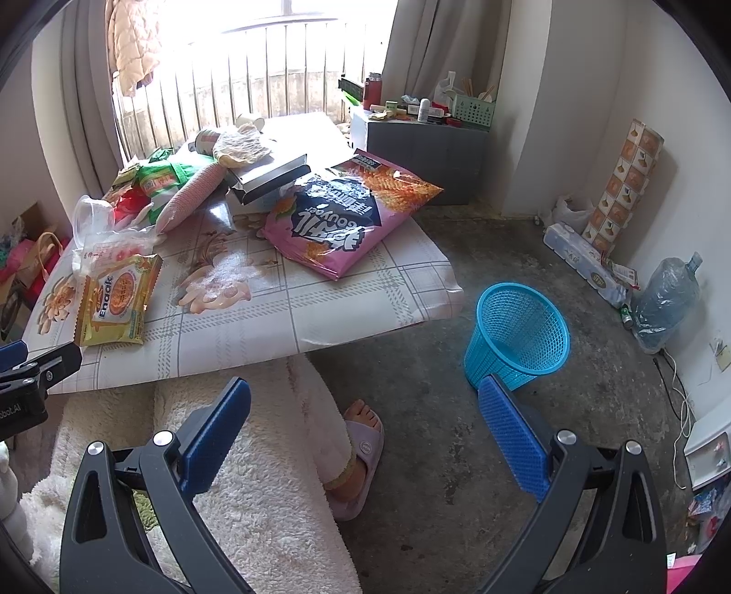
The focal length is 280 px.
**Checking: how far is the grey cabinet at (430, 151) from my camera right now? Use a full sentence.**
Relative to the camera, the grey cabinet at (430, 151) sits at a depth of 104.5 cm.

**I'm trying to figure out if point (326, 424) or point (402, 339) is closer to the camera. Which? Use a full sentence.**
When point (326, 424) and point (402, 339) are compared by distance to the camera, the closer is point (326, 424).

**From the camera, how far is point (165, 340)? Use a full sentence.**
The z-distance from the camera to point (165, 340) is 20.5 cm.

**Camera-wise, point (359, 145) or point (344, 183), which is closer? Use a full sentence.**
Point (359, 145) and point (344, 183) differ in depth, and the closer of them is point (344, 183).

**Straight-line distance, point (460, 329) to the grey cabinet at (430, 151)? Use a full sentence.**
The distance from point (460, 329) to the grey cabinet at (430, 151) is 75.6 cm.

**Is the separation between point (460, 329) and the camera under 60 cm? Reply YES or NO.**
NO

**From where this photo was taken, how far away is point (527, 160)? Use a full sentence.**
The depth at point (527, 160) is 102.4 cm.

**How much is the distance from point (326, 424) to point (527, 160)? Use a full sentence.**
The estimated distance from point (527, 160) to point (326, 424) is 134.7 cm.

